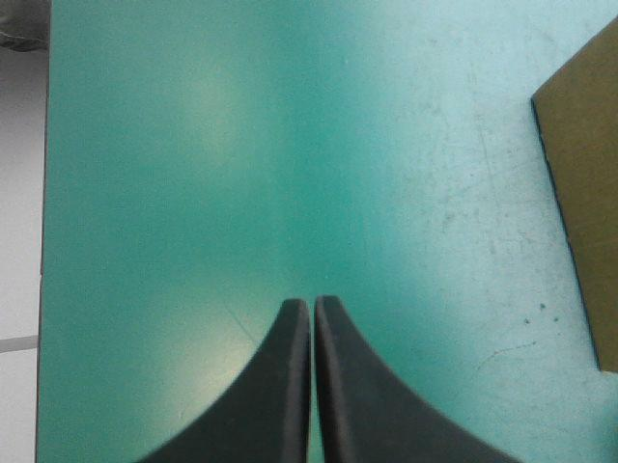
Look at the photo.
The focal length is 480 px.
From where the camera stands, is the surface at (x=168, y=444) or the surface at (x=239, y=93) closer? surface at (x=168, y=444)
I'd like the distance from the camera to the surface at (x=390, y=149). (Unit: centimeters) 34.6
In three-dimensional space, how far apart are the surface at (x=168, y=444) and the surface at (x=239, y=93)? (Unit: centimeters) 34.6
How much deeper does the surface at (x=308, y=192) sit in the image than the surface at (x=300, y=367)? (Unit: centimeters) 26.8
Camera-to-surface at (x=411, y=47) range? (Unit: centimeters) 35.8
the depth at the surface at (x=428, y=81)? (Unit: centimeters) 35.0
